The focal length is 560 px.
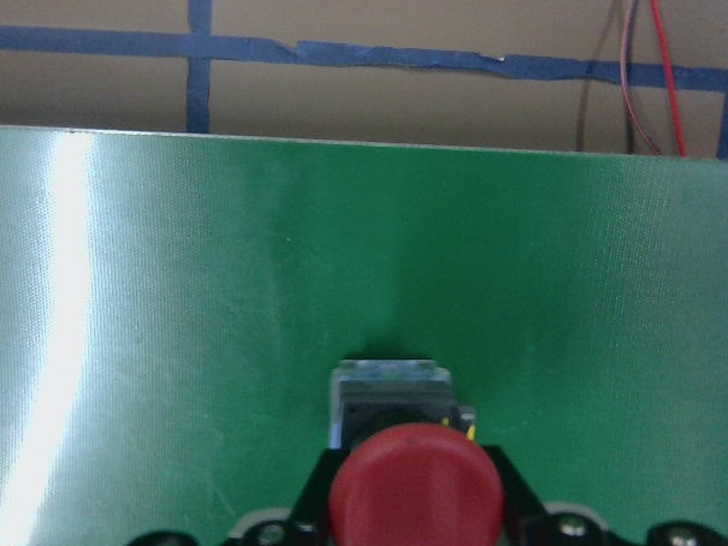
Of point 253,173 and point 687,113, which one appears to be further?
point 687,113

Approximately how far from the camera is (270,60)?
0.24m

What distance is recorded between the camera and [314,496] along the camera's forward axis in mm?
128

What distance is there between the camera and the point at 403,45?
0.24m

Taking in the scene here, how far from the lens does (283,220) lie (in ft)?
0.60

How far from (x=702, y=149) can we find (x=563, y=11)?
0.288 feet

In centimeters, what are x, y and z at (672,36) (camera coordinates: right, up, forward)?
(13.4, 10.3, 24.2)

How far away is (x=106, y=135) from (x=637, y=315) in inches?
7.25

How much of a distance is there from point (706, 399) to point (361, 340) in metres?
0.12

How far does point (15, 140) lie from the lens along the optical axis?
178 millimetres

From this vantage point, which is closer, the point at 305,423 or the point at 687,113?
the point at 305,423

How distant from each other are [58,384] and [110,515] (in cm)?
5.0

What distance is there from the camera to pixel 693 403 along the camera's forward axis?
19.4 cm

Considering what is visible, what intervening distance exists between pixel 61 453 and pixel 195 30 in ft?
0.57

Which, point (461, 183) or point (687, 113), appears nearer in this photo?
point (461, 183)

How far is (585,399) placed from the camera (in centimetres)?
19.3

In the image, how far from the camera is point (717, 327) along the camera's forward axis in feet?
0.62

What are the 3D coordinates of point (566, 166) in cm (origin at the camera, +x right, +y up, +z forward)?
(6.5, 3.4, 18.0)

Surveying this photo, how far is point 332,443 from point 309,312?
43mm

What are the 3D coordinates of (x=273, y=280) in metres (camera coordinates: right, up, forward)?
(-0.030, -0.003, 0.186)

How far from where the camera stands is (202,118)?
24.4 centimetres
